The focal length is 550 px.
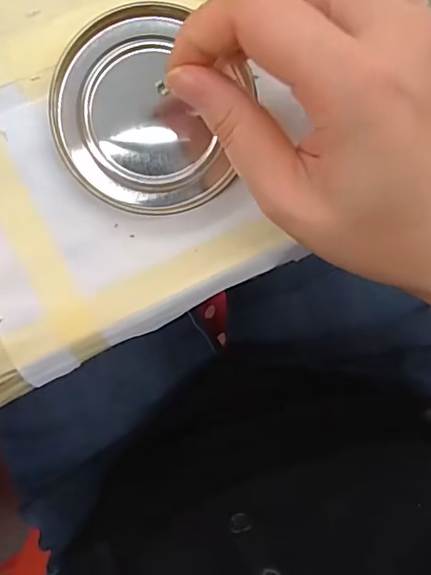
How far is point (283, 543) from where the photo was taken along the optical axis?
212 mm

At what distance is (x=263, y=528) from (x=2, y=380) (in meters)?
0.12

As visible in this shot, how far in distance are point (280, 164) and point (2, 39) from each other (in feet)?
0.40

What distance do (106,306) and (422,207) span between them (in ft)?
0.41

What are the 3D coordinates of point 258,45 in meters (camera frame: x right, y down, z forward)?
(0.012, -0.070, 0.155)

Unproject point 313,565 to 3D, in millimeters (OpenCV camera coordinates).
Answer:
(33, 95, 203)

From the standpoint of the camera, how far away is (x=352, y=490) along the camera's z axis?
0.744 ft

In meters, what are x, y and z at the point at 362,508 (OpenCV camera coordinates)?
(0.054, 0.081, 0.218)

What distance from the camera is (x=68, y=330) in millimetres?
226

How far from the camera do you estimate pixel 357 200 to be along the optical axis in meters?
0.17

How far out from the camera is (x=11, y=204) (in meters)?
0.21

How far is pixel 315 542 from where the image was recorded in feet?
0.69

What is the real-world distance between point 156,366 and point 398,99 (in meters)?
0.31

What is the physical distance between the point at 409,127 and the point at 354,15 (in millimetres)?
36

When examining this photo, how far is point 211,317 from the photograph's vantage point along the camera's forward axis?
563mm

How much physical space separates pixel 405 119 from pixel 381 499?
141 millimetres

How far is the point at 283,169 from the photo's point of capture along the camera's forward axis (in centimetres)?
18.0

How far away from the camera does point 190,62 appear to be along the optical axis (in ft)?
0.57
